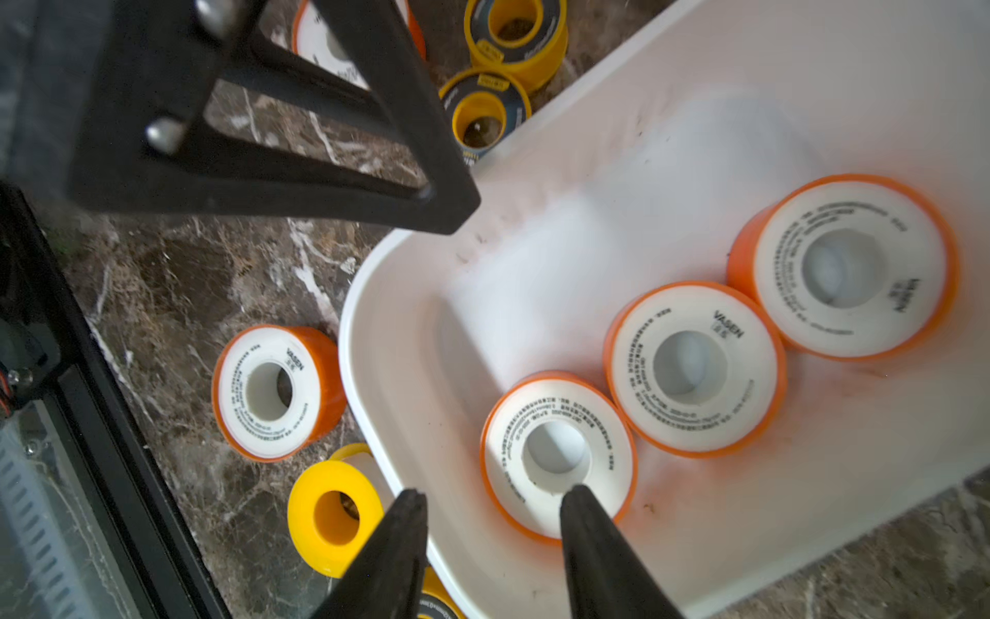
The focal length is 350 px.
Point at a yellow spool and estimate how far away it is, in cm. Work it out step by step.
Position in the image: (527, 56)
Edges: (468, 46), (566, 46)
Size in the image = 566 - 468 = 98 px
Actual size ~ 5.2 cm
Depth = focal length * actual size / size in the image = 350 * 5.2 / 98 = 18.6 cm
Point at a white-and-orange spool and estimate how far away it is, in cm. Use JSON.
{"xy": [269, 428], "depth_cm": 19.5}
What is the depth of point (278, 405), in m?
0.213
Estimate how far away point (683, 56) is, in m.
0.142
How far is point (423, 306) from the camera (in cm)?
18.7
